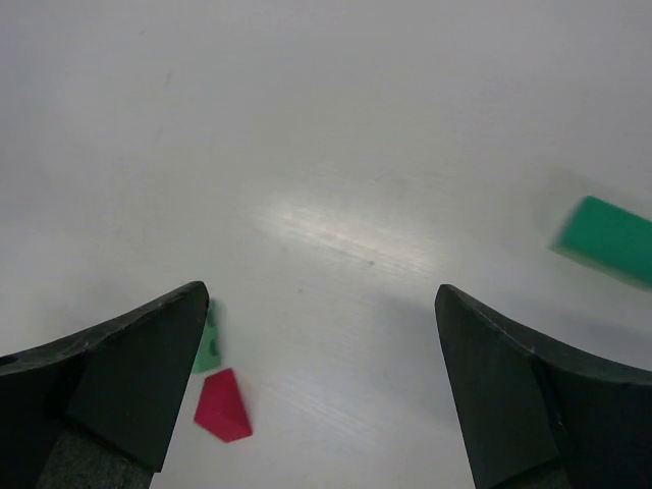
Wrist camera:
Query: the red block @ <220, 415> or the green block @ <605, 236> nearer to camera
Result: The green block.
Query: Would you mind estimating how wide the red block @ <220, 415> is? Give it in mm.
Result: ~39 millimeters.
Query: The red block @ <220, 415> — how long is it? Give it in mm.
Result: ~55 millimeters.
